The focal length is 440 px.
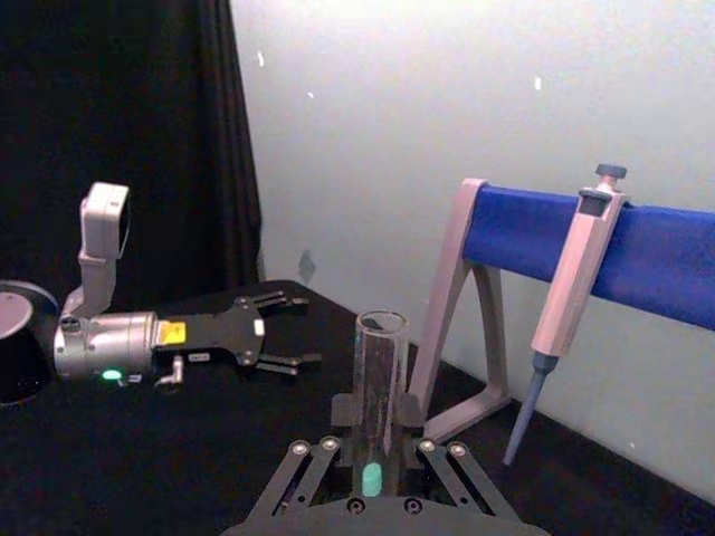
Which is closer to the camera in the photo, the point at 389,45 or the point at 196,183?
the point at 389,45

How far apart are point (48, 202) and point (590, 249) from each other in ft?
2.991

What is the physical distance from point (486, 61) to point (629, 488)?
451 mm

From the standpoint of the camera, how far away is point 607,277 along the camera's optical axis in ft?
1.000

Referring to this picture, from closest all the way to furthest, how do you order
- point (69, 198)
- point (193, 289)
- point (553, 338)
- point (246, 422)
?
point (553, 338) < point (246, 422) < point (69, 198) < point (193, 289)

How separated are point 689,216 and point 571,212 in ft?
0.243

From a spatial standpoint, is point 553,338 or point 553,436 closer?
point 553,338

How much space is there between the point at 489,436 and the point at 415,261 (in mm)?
263

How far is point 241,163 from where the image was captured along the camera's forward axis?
0.973 meters

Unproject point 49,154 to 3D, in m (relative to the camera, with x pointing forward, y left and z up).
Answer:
(0.807, 0.564, 0.211)

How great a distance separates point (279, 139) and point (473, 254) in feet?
1.948

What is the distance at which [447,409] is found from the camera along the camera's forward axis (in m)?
0.521

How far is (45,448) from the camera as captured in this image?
0.444 metres

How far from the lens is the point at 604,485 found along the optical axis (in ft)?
1.327

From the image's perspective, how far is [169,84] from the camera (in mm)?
902

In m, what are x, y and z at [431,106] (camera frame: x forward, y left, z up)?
(0.557, -0.098, 0.205)

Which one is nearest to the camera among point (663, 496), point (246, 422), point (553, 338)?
point (553, 338)

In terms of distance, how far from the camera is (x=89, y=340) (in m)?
0.366

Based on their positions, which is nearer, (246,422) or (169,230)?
(246,422)

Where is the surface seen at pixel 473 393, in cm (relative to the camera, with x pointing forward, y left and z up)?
(55.2, -14.9, -15.8)

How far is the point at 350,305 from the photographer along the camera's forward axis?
80.3 cm

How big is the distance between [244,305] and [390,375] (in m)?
0.327

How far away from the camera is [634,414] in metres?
0.431
